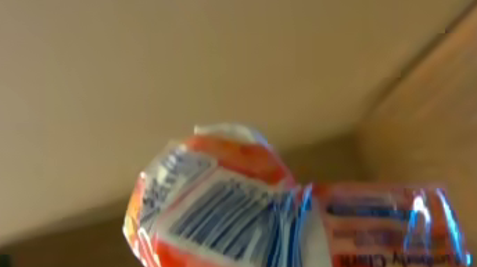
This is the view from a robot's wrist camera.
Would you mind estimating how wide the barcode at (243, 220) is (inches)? 0.7 in
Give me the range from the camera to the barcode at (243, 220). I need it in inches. 2.7 in
